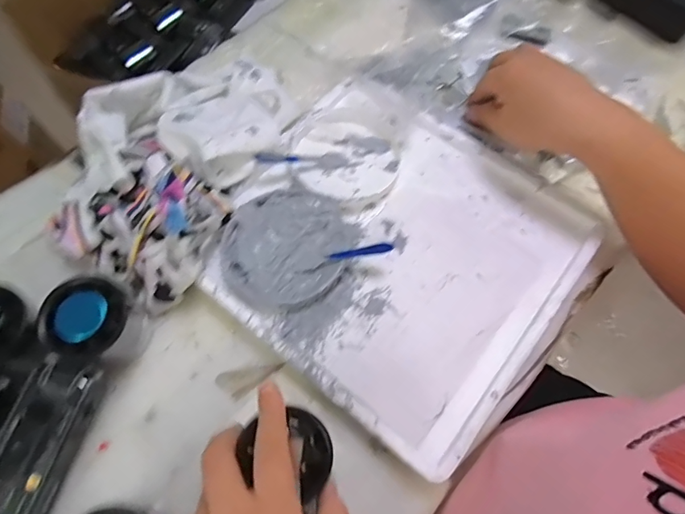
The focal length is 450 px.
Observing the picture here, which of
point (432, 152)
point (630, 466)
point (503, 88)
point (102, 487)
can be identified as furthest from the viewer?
point (432, 152)

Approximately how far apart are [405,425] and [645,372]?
3.190 ft

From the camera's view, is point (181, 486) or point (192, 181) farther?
point (192, 181)

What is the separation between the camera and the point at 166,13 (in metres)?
0.792

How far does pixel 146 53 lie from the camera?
0.767m

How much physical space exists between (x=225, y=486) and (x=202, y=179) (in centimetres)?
23.9

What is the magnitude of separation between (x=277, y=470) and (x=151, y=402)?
0.140 meters

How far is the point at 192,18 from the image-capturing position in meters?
0.797

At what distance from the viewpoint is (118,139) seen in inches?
15.23

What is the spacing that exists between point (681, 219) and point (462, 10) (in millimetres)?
272

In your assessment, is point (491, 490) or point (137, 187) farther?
point (137, 187)

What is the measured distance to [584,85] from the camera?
0.350 metres

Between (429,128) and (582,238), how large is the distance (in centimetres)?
16.6

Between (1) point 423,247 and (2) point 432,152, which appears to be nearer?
(1) point 423,247

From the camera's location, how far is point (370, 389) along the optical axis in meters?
0.326

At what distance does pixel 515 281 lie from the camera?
0.358 metres

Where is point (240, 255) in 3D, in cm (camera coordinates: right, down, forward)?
(-8.2, -0.2, 36.0)

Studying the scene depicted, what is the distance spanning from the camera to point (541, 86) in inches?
13.84

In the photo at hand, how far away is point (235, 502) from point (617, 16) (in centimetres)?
56.9

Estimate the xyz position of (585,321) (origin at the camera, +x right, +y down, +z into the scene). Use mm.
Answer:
(592, 157, 1093)

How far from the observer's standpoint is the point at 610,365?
1.048m

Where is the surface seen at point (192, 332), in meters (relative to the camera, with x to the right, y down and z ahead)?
(-0.119, 0.060, 0.356)

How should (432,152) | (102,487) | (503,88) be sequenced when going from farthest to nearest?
(432,152) > (503,88) > (102,487)
